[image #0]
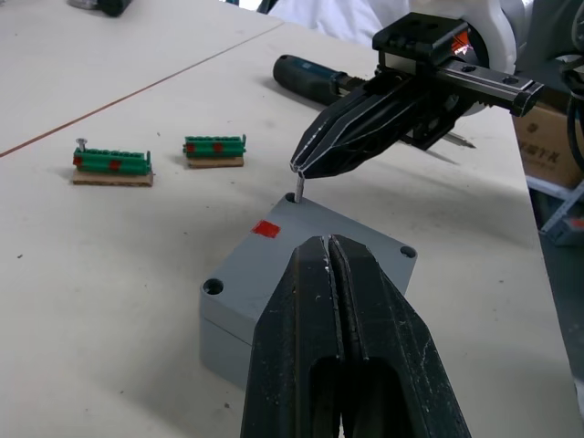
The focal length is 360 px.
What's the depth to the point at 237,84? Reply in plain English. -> I'd estimate 40cm.
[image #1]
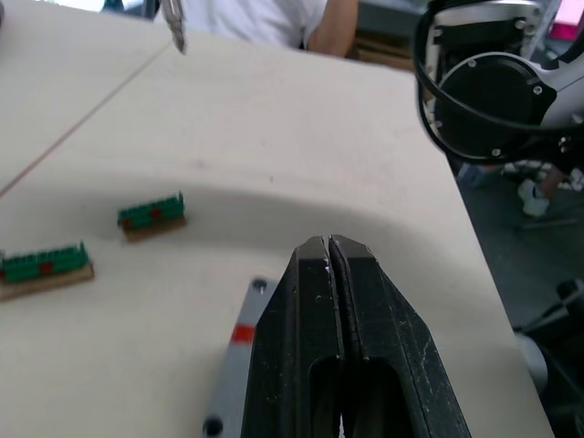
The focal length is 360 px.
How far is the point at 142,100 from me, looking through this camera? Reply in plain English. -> I'd say 40cm.
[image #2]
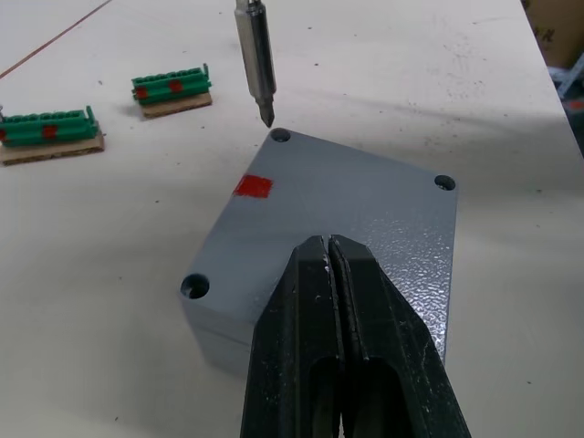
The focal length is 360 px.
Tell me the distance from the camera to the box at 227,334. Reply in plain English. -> Looks like 10cm.
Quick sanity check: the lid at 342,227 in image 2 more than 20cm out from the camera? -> no
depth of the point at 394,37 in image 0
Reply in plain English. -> Close to 18cm.
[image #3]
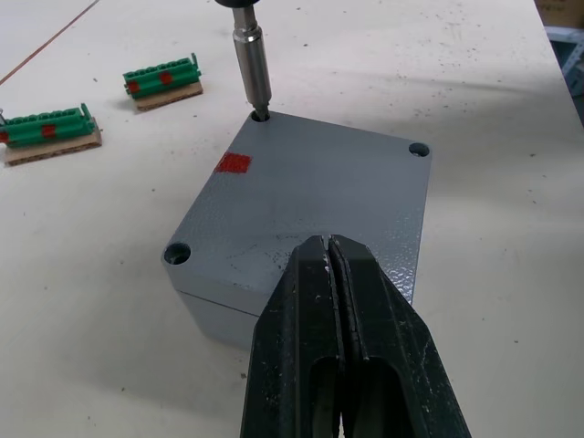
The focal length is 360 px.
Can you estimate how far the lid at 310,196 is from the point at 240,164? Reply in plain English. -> Somewhere around 3cm.
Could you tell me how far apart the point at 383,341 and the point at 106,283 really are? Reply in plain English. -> Somewhere around 14cm.
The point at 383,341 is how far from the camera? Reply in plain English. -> It's 6cm away.
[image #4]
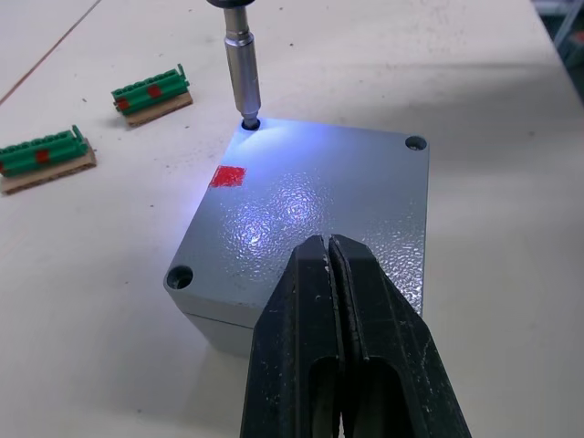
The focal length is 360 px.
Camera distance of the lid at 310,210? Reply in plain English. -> Approximately 11cm.
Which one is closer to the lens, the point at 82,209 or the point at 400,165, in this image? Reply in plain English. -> The point at 400,165, it seems.
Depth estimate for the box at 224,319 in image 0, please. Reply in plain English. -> The box at 224,319 in image 0 sits about 14cm away.
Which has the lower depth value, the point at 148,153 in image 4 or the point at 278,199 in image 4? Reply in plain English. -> That's the point at 278,199 in image 4.
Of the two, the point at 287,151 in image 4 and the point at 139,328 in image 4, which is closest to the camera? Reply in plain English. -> The point at 287,151 in image 4 sits closer.
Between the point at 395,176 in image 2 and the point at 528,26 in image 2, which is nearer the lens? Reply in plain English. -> The point at 395,176 in image 2 is closer.
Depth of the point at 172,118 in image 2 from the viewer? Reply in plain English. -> Looks like 22cm.
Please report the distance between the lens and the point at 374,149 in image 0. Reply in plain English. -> The point at 374,149 in image 0 sits about 17cm away.
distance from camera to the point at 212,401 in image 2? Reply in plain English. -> The point at 212,401 in image 2 sits about 13cm away.
